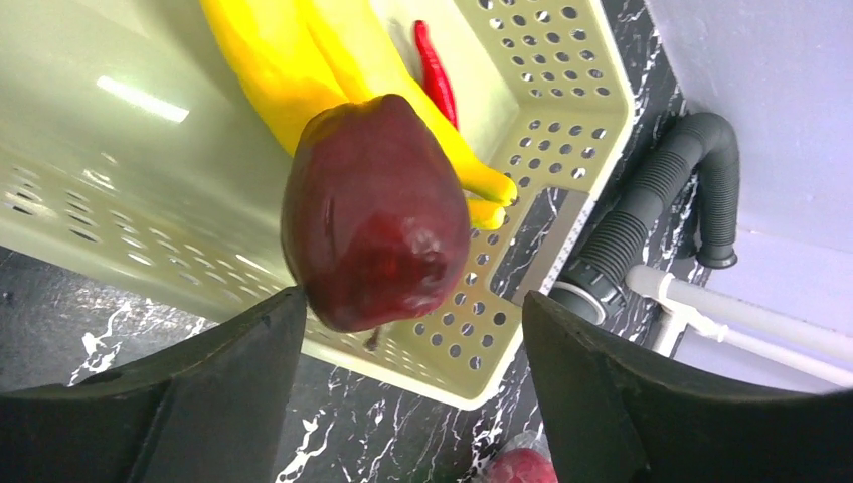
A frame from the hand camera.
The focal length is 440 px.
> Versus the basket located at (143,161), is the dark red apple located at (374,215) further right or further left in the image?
right
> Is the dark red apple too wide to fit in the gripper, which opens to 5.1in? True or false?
false
